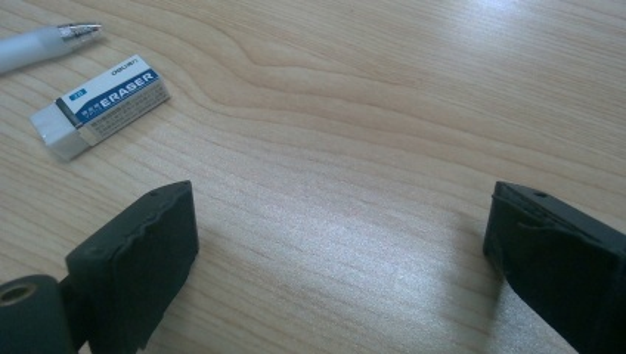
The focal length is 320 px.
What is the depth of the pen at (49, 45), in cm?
13.0
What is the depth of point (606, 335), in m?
0.057
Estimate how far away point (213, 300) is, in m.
0.094
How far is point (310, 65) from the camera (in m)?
0.135
